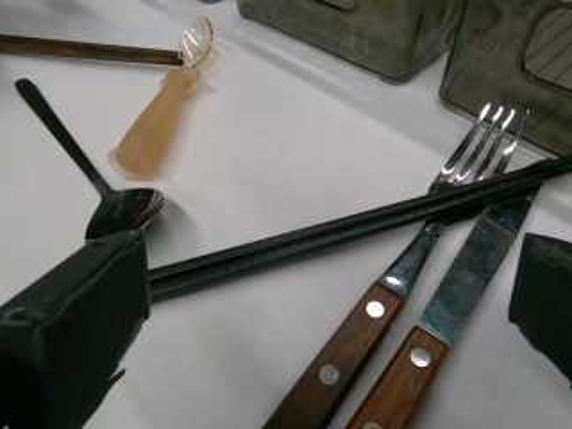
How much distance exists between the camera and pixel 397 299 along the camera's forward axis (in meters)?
0.136

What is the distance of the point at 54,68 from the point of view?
26.8 centimetres

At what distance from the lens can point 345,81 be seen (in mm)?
228

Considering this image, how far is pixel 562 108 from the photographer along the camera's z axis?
161 mm

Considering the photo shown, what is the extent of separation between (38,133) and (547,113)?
0.263 m

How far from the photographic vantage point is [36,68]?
0.270 meters

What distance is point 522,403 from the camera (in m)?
0.117

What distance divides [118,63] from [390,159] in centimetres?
19.7

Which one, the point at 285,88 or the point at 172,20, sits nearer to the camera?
the point at 285,88

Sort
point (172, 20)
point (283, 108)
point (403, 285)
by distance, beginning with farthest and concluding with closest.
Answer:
1. point (172, 20)
2. point (283, 108)
3. point (403, 285)

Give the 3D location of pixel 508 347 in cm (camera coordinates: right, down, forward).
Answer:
(7.4, 4.4, 12.8)

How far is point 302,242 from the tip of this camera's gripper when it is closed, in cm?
4.4

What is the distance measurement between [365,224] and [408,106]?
0.286ft

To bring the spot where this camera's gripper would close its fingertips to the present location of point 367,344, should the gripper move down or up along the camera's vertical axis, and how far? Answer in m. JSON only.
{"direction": "down", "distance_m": 0.036}

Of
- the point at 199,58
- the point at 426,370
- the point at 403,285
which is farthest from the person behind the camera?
the point at 199,58

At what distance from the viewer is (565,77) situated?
209 millimetres

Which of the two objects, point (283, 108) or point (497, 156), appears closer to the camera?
point (497, 156)

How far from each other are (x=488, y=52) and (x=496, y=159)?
0.048m

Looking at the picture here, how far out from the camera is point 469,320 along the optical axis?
134mm

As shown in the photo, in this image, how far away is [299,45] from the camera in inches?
10.09

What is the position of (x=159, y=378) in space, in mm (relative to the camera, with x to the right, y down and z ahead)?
(-43, 55, 132)

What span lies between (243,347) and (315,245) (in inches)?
1.85

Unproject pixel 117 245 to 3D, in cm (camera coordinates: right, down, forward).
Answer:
(-3.2, 0.6, 7.4)

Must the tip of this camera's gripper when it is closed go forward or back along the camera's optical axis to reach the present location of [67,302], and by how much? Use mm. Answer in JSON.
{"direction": "back", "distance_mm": 55}

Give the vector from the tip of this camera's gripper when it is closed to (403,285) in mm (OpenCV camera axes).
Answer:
(33, 19, 28)

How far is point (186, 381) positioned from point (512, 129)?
0.179 metres
